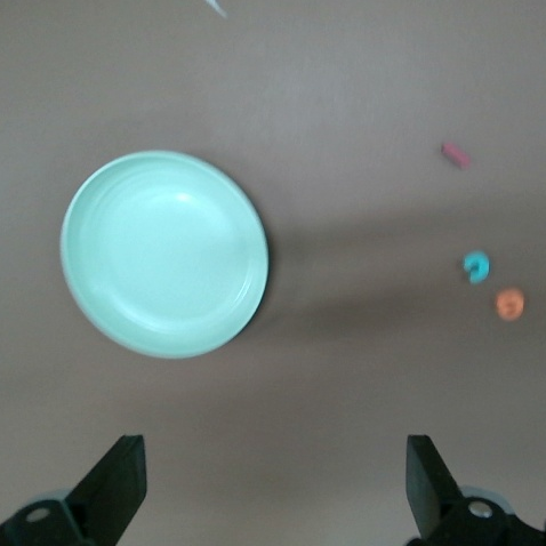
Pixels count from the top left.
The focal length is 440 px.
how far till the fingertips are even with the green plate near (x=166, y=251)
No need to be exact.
About 27 centimeters

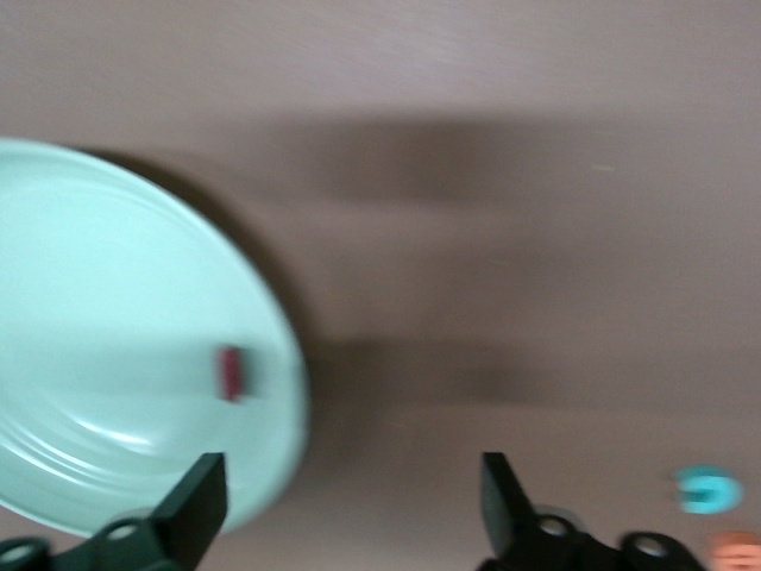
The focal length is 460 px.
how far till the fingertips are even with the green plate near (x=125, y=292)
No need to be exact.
About 4 centimeters

